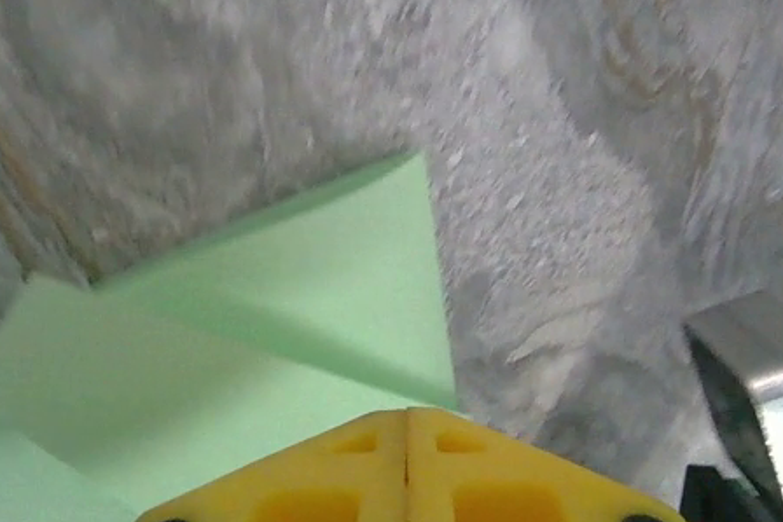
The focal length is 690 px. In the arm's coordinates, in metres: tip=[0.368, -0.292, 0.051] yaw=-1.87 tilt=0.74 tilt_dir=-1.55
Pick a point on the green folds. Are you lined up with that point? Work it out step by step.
Green folds: at (263, 329)
Where the gripper would land if lowered vertically: (282, 367)
Gap right in the image: about -0.003 m
Gap up in the image: about 0.007 m
Image right, in the arm's axes = (cos(yaw), sin(yaw)) = (cos(-1.87), sin(-1.87)) = (-0.295, -0.956)
Image up, in the arm's axes = (-sin(yaw), cos(yaw)) = (0.956, -0.295)
Move = gap right * image right + gap up * image up = -0.003 * (-0.295, -0.956) + 0.007 * (0.956, -0.295) = (0.008, 0.001) m
Target = tip + move = (0.368, -0.292) + (0.008, 0.001) = (0.376, -0.291) m
Length of the move = sqrt(0.008^2 + 0.001^2) = 0.008 m
Lined up (within 0.02 m)? 0.008 < 0.02, so yes
